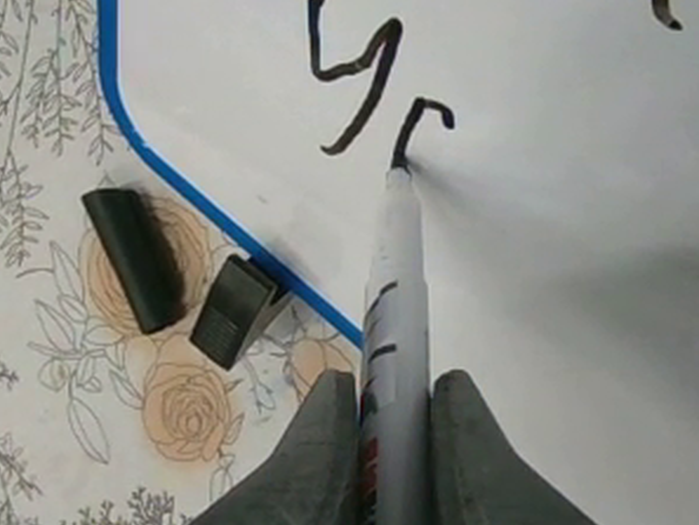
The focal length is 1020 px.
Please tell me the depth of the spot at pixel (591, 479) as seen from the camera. 21.5 centimetres
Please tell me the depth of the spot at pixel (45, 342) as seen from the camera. 29.4 centimetres
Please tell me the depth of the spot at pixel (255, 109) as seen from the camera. 21.5 centimetres
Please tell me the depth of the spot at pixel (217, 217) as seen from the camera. 25.2 centimetres
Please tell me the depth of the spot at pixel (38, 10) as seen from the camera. 29.9 centimetres
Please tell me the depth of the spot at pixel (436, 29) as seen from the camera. 16.7 centimetres
